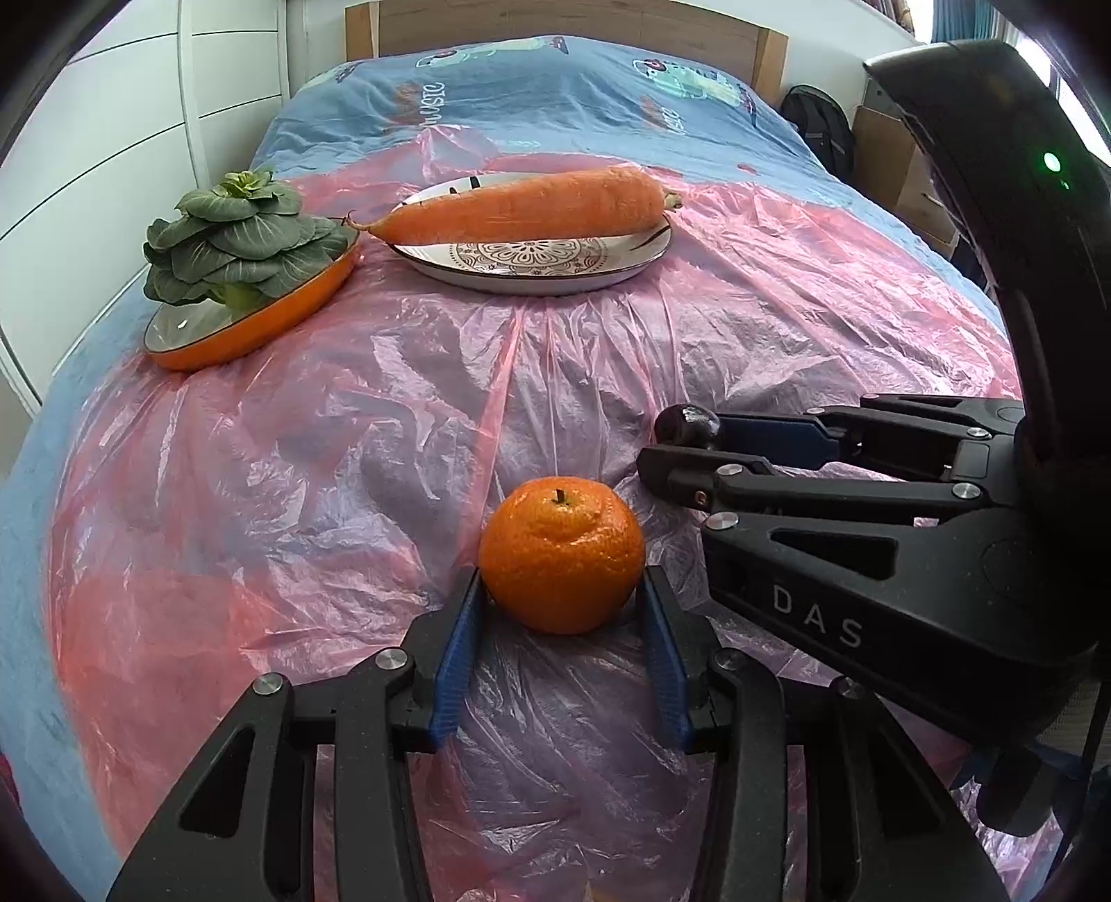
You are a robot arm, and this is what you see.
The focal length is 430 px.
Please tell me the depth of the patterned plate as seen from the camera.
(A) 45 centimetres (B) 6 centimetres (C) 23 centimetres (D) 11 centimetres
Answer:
C
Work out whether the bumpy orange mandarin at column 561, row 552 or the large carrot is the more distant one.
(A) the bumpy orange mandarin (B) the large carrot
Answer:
B
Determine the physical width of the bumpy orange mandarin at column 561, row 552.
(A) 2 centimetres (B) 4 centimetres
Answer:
B
